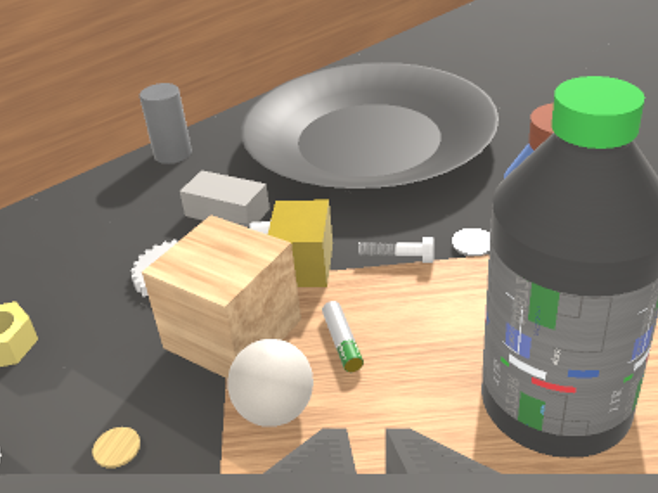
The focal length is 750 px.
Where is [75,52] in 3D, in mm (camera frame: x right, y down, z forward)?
(-262, -200, 764)

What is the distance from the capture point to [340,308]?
406mm

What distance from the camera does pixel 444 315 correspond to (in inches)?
16.10

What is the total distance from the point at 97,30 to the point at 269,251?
1.637ft

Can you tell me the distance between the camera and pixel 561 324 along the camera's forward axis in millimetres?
288

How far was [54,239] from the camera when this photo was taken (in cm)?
49.7

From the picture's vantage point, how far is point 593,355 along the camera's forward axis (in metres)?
0.29

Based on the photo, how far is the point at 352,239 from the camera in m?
0.47

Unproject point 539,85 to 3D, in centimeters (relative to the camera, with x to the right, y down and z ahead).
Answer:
(17.4, -13.3, 61.5)

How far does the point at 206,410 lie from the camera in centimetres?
37.4

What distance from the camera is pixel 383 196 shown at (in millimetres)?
507
